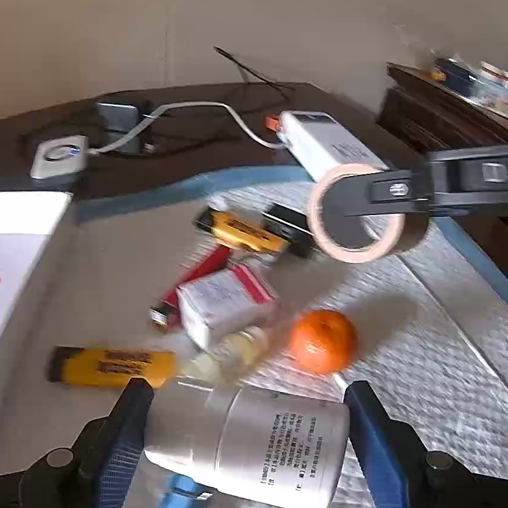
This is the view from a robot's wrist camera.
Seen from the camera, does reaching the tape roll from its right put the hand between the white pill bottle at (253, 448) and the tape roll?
no
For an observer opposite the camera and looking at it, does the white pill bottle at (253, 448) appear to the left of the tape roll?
no
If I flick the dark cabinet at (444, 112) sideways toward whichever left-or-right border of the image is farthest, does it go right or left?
left
